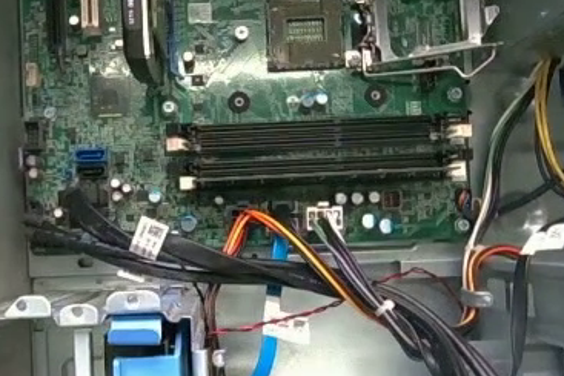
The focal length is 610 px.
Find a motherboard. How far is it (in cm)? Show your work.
Pixel: (326, 6)
Opposite edges: (23, 49), (463, 49)
Size in pixels = 463 - 23 = 440 px
True size ≈ 23.6 cm
Depth = focal length × true size / size in pixels = 610 × 23.6 / 440 = 32.7 cm
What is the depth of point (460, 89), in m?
0.33
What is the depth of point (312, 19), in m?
0.34
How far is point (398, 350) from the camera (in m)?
0.35
